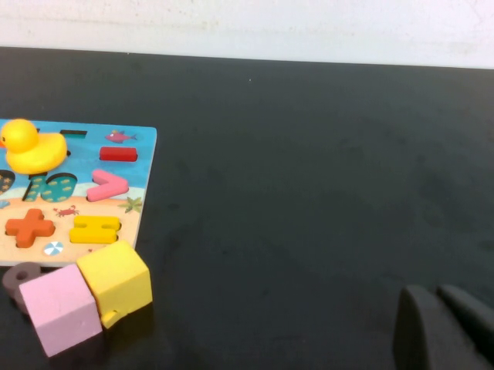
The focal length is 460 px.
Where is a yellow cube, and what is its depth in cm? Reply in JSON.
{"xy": [116, 281], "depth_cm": 27.9}
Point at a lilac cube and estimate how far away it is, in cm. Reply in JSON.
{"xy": [59, 307], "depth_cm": 26.5}
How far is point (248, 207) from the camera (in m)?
0.384
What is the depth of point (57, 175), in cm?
38.3
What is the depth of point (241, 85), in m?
0.529
